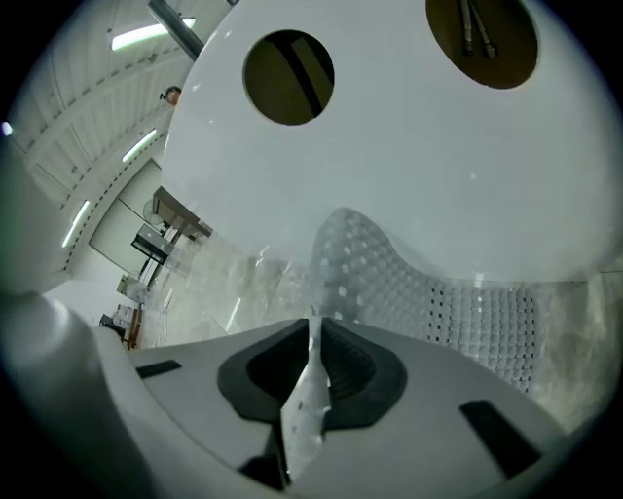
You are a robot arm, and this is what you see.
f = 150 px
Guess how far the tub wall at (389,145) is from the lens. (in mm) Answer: 137 millimetres from the camera.
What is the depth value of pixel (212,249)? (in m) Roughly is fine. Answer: It's about 1.20 metres away.
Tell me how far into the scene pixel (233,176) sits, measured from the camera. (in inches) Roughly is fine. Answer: Depth: 11 inches.
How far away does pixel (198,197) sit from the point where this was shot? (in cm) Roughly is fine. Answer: The camera is 41 centimetres from pixel (198,197).
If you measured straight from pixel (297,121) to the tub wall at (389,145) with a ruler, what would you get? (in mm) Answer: Roughly 114 millimetres.
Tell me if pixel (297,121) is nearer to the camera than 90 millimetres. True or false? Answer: false
